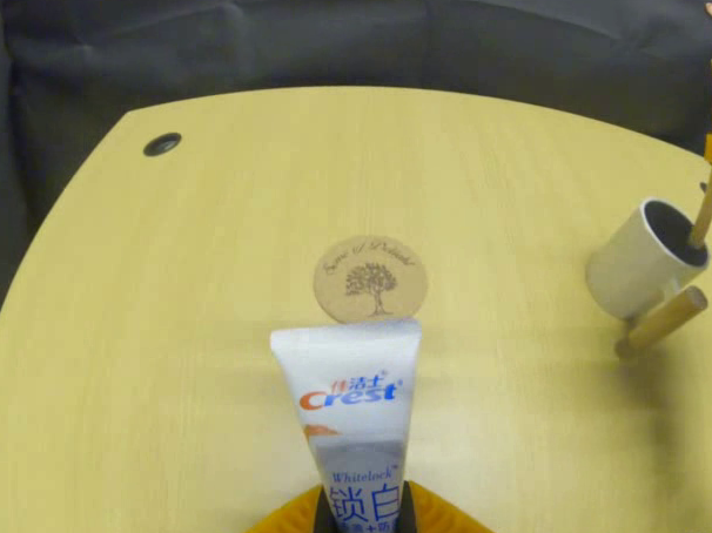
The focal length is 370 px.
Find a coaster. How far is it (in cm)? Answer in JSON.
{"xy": [368, 274], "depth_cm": 33.0}
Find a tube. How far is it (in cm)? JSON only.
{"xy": [347, 362], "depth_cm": 9.3}
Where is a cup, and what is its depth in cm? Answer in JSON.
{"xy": [644, 262], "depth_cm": 24.3}
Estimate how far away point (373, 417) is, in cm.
9.3
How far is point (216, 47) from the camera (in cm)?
57.0
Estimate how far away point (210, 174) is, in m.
0.41
